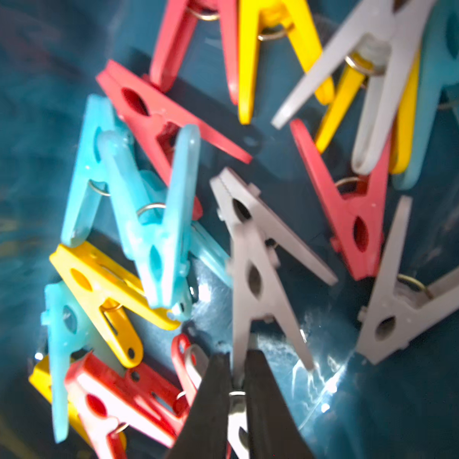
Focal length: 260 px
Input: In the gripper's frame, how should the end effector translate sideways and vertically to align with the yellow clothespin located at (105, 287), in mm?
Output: You'd move 54 millimetres to the left and 23 millimetres up.
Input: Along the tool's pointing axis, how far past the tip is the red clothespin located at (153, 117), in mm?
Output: Estimated 30 millimetres.
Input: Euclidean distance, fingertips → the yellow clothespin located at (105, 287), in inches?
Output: I estimate 2.4 inches.
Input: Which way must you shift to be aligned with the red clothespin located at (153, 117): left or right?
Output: Looks like left.
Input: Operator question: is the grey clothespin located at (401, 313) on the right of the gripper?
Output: Yes.
